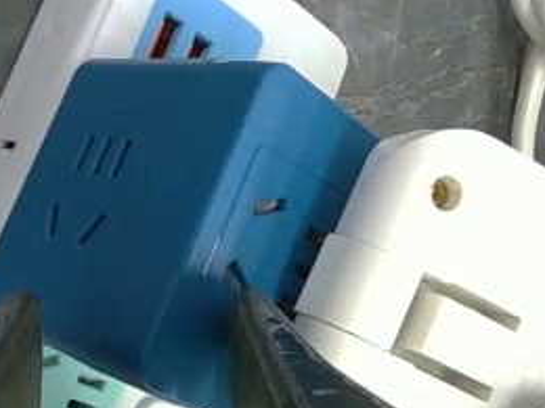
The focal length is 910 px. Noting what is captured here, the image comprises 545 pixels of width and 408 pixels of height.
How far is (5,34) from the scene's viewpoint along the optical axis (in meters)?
0.210

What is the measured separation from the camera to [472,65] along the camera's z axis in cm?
34.4

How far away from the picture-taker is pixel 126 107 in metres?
0.173

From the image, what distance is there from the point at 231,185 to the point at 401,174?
32mm

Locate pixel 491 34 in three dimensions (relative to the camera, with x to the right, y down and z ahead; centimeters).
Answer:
(7.9, -6.3, 35.0)

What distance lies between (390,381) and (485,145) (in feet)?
0.147

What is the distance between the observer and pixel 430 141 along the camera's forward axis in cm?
16.4

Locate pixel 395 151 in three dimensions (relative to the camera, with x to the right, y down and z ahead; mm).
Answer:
(21, -9, 166)

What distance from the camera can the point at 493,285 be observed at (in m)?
0.169

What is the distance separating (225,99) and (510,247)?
2.28 inches

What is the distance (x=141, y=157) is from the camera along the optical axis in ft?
0.538

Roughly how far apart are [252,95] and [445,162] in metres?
0.036

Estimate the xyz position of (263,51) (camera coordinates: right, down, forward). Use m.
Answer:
(-0.003, -0.038, 0.228)

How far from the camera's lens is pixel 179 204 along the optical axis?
0.152 metres

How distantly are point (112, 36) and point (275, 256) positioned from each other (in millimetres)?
69

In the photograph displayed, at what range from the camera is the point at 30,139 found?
0.630 feet

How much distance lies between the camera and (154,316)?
144 mm
